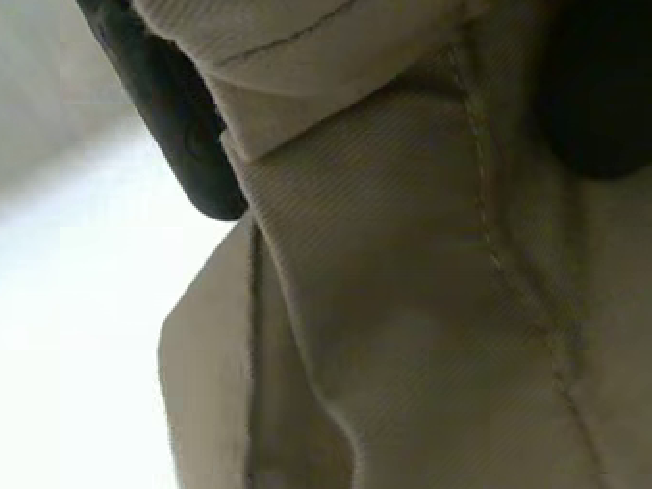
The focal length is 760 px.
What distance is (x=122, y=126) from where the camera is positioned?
629 mm

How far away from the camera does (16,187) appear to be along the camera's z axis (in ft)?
2.065

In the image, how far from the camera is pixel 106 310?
407 mm

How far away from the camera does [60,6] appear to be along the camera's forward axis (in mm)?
581

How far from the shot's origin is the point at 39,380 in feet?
1.266

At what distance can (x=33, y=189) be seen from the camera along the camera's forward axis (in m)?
0.623

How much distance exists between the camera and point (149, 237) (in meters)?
0.449

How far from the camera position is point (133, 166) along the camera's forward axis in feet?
1.824

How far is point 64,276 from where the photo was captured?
0.464 meters
